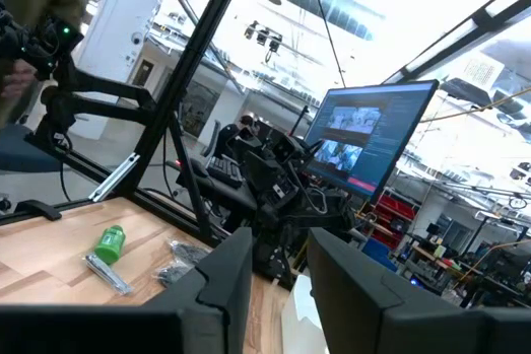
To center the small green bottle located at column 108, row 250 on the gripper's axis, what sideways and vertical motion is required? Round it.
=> left 22 cm; down 20 cm
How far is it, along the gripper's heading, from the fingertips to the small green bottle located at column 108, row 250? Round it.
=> roughly 32 cm
